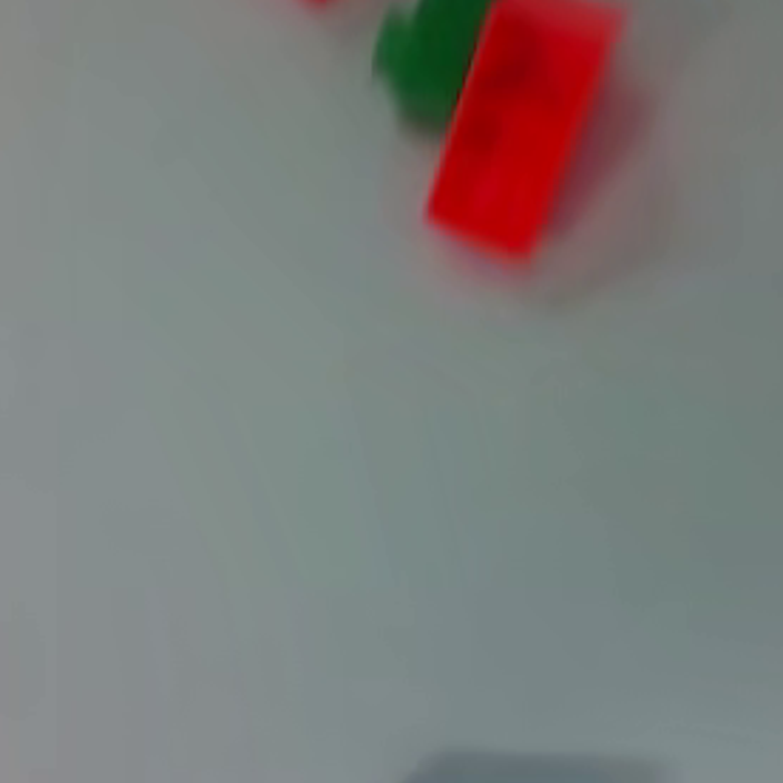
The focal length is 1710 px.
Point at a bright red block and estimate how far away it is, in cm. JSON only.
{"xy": [548, 35], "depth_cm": 23.0}
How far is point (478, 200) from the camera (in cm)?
23.7
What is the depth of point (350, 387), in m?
0.243
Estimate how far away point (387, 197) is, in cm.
24.6
